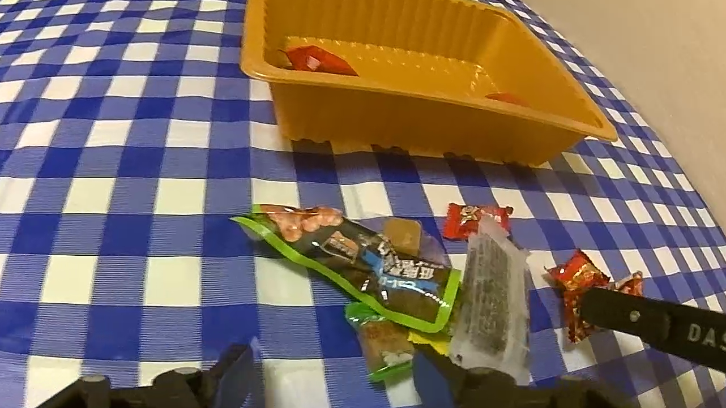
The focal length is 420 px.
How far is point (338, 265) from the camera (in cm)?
19.5
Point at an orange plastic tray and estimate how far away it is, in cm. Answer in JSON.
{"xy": [426, 55], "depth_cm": 38.6}
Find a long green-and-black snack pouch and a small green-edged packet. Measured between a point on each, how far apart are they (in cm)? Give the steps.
Long green-and-black snack pouch: at (410, 290), depth ≈ 18.6 cm
Small green-edged packet: at (385, 346), depth ≈ 18.5 cm
Difference in the image plane ≈ 2.7 cm
Depth difference = 18.6 - 18.5 = 0.1 cm
Total distance = √(difference in the image plane² + depth difference²) = √(2.7² + 0.1²) = 2.7 cm
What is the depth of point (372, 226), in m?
0.240
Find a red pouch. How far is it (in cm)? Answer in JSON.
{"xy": [304, 58], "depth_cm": 29.4}
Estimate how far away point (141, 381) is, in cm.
16.0
